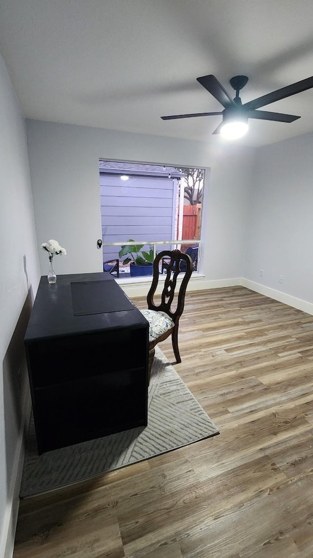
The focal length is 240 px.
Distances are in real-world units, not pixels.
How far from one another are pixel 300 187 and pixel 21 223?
3.57 metres

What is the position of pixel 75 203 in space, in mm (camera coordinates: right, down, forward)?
(-1114, -1035, 3225)

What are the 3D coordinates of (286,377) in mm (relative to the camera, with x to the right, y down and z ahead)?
(1141, 859, 2117)

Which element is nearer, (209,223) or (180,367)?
(180,367)

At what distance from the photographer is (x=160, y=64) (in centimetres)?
168

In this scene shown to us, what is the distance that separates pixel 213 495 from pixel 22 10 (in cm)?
270

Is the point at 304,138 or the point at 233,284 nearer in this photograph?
the point at 304,138

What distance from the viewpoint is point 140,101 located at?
7.41 ft

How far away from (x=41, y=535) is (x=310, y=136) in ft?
14.7

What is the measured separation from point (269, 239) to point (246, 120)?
2417 millimetres

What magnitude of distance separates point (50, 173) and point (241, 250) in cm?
338

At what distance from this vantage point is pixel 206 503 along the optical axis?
3.89 ft

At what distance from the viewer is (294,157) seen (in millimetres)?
3415

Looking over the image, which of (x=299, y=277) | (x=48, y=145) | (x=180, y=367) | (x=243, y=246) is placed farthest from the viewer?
(x=243, y=246)

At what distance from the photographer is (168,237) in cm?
599

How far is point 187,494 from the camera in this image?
3.99 feet

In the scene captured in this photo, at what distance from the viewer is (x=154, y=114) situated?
2.58 m

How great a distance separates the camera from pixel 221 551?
1.03 meters

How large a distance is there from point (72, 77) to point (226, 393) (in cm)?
277

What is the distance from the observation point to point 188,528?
3.57 ft

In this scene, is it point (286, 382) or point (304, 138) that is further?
point (304, 138)

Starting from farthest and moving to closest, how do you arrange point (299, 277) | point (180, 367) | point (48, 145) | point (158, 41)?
point (299, 277) > point (48, 145) > point (180, 367) > point (158, 41)

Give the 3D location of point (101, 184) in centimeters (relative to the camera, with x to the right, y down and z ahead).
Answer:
(-116, -201, 501)
